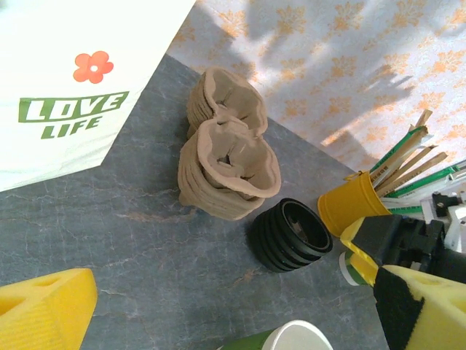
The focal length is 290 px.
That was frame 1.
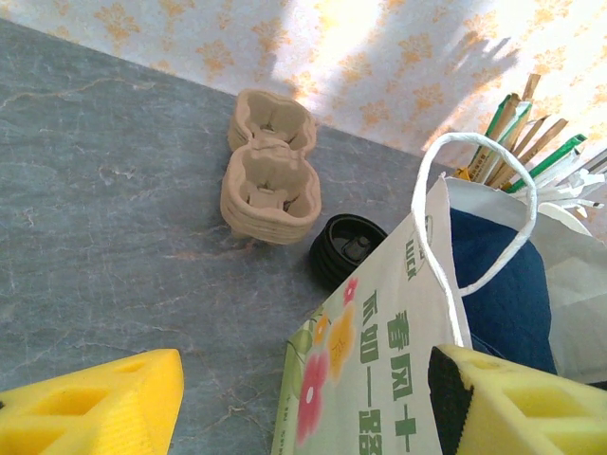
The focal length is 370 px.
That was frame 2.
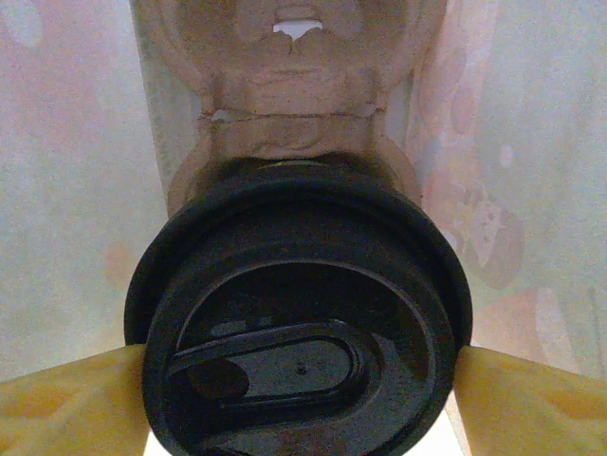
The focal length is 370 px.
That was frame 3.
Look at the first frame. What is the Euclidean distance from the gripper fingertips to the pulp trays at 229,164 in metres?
Something like 0.29 meters.
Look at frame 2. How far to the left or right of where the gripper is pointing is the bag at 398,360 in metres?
Roughly 0.05 meters right for the bag at 398,360.
